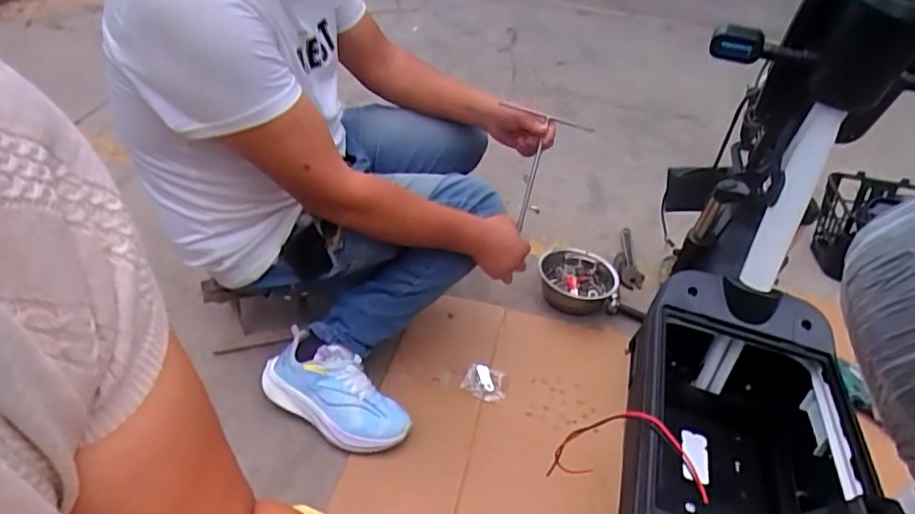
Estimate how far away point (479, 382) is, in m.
1.13
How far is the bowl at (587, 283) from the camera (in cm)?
135.8
